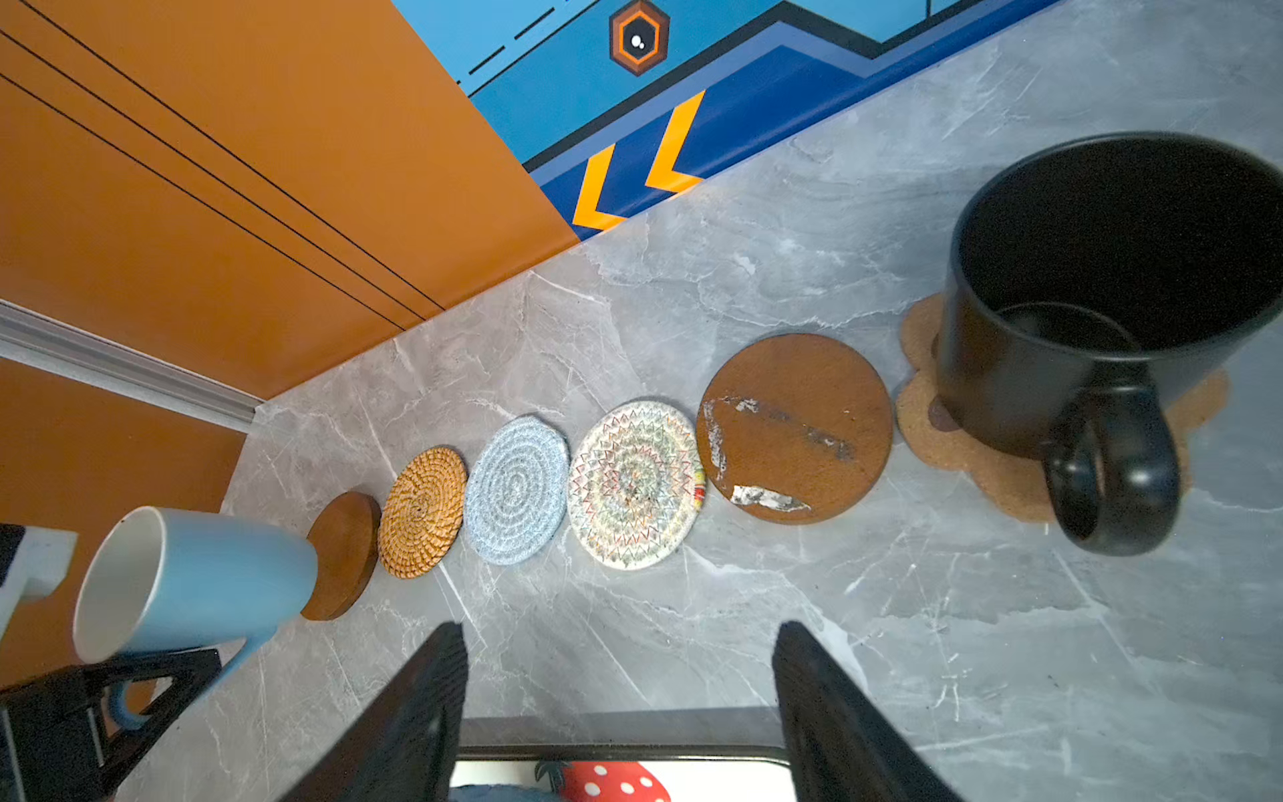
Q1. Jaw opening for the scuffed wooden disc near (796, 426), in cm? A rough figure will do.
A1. 11cm

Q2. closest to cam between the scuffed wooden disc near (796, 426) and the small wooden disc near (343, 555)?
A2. The scuffed wooden disc

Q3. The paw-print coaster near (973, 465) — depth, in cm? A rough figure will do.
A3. 22cm

